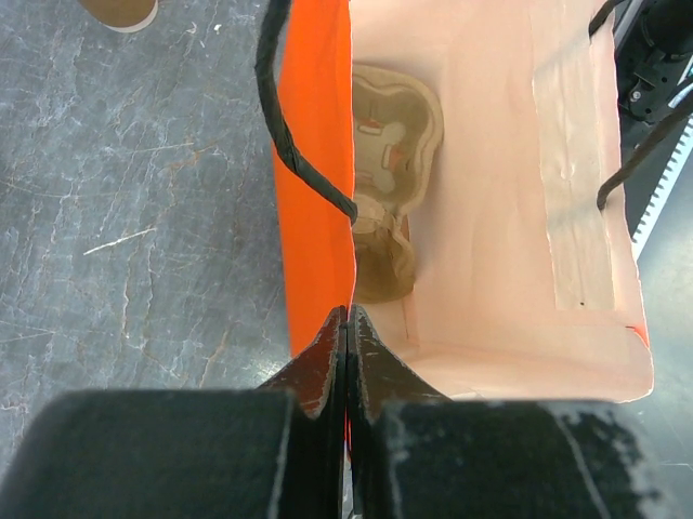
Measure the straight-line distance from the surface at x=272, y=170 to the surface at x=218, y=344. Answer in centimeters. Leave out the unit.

17.2

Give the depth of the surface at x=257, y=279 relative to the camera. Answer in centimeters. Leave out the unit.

39.9

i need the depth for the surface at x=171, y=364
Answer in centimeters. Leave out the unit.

38.6

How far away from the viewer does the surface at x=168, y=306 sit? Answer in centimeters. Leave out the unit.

39.1

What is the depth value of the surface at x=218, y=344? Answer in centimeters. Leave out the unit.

39.1

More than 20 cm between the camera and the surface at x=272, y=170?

yes

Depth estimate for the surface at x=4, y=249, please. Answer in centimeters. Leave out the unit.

38.6

